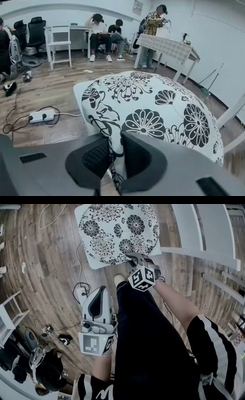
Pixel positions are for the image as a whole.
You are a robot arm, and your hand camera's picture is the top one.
> So how far away from us is the spot at (121, 38) in this picture? [m] Number only.
2.00
> So how far away from us is the spot at (175, 72) in this picture? [m] Number only.
2.53
> So how far away from us is the spot at (161, 40) in this picture? [m] Number only.
1.05
> So how far away from us is the spot at (143, 64) in this picture? [m] Number only.
2.00
